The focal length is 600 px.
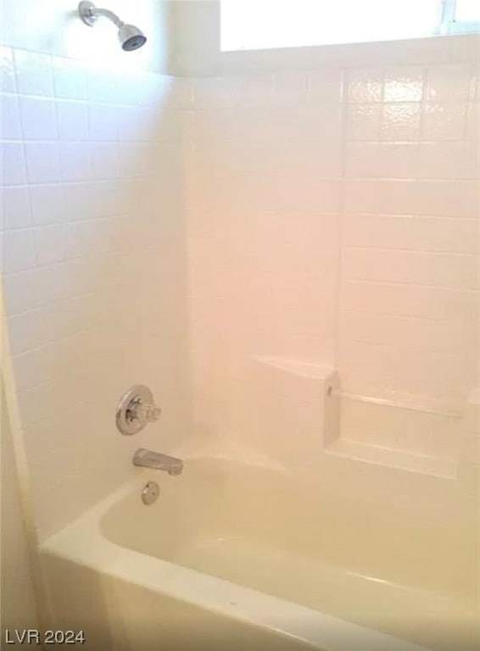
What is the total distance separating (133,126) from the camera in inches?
60.9

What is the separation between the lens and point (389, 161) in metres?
1.56

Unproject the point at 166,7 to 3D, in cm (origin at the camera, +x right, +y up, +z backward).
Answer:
(-20, 89, -167)

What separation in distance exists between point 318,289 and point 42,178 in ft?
2.67

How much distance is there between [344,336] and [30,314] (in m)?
0.87

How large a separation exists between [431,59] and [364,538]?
1305 millimetres

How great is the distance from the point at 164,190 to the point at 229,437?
0.80m

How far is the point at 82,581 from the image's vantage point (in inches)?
53.7

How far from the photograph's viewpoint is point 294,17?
1713 millimetres

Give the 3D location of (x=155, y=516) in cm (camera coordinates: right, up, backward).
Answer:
(-24, -54, -170)

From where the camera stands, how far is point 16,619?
4.54 feet

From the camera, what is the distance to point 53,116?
1293 mm

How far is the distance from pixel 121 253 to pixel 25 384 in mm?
437

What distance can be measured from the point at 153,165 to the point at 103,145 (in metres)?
0.22

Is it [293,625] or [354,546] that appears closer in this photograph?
[293,625]

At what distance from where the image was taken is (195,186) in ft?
5.92

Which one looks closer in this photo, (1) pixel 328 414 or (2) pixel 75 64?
(2) pixel 75 64

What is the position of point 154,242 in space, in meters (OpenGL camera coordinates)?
(-0.24, 0.24, -1.69)

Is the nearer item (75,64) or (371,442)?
(75,64)

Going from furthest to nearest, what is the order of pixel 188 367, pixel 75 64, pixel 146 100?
pixel 188 367
pixel 146 100
pixel 75 64

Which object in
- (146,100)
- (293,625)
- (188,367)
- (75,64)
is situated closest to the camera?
(293,625)

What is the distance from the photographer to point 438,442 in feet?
5.54

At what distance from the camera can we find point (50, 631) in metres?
1.47
